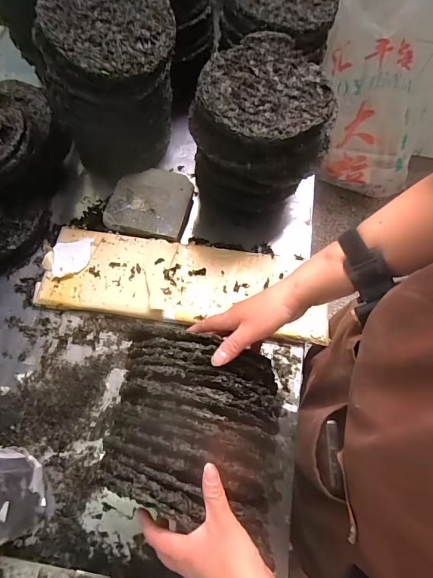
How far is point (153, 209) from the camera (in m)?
0.683
